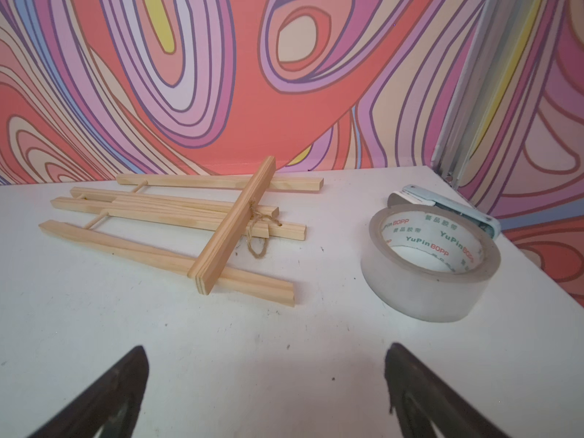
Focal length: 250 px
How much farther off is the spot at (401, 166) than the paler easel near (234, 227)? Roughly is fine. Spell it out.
Twenty-three centimetres
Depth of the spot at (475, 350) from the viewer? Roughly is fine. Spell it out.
Twenty centimetres
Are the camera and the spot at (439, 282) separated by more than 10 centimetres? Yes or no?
Yes
